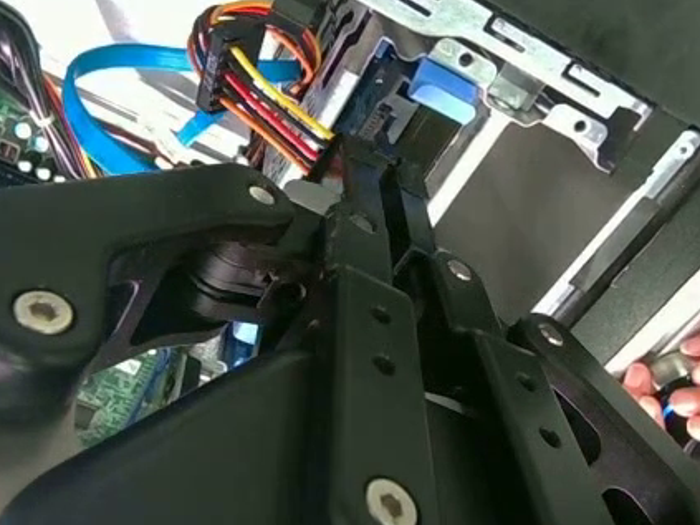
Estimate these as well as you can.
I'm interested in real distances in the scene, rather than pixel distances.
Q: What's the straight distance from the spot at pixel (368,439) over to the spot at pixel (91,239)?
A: ~42 mm
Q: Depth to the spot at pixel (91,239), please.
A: ~81 mm
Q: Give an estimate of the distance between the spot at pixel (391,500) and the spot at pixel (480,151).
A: ~127 mm
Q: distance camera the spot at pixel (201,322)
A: ~112 mm
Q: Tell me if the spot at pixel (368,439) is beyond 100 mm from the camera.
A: No
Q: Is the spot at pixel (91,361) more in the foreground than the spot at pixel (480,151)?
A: Yes
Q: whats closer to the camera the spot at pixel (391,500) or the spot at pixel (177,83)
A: The spot at pixel (391,500)
